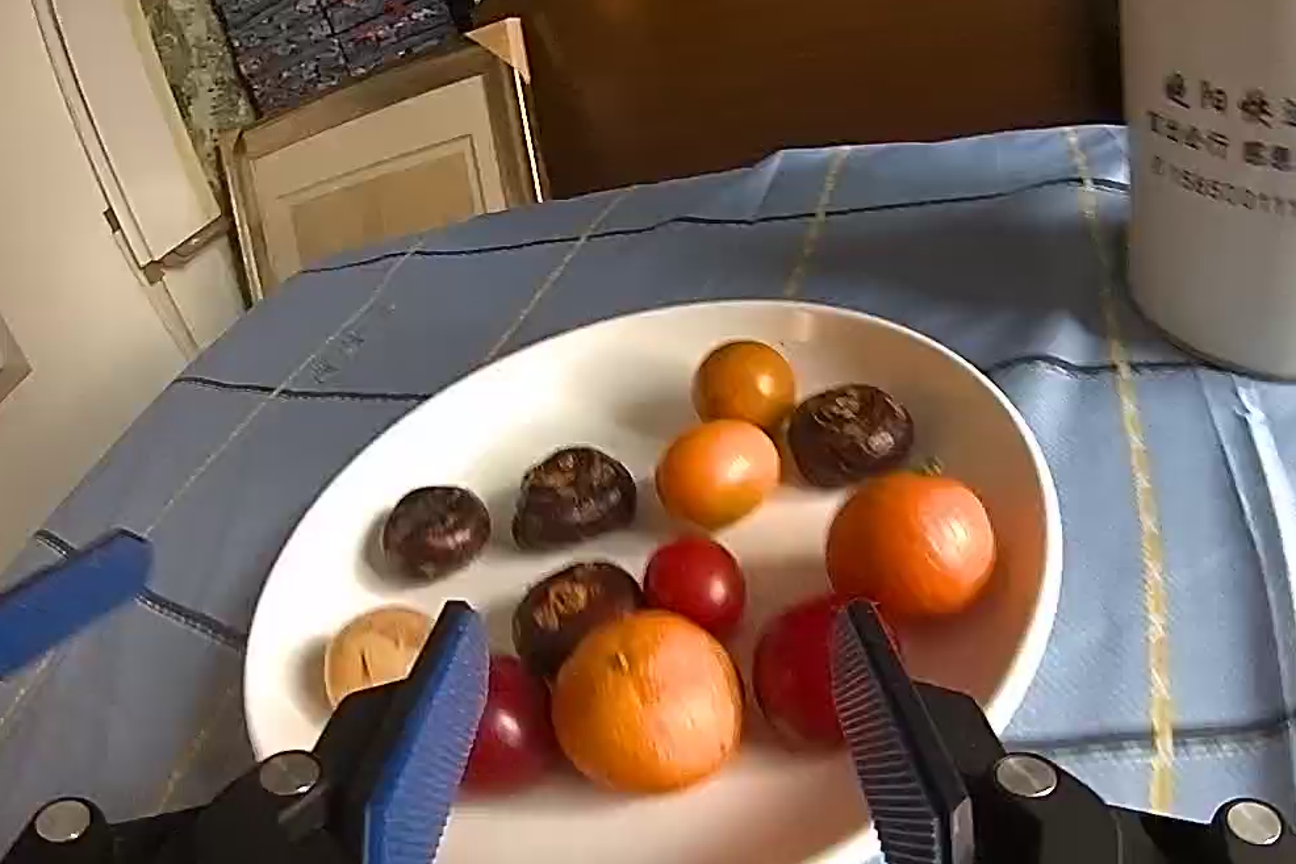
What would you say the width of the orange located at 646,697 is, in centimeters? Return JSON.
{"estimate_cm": 5}

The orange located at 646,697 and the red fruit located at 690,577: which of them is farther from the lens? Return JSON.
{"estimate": "red fruit"}

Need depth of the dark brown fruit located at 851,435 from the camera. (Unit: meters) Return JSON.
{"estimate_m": 0.26}

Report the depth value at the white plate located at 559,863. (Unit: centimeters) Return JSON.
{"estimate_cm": 18}

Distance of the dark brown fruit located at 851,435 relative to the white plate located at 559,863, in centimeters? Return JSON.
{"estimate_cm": 16}

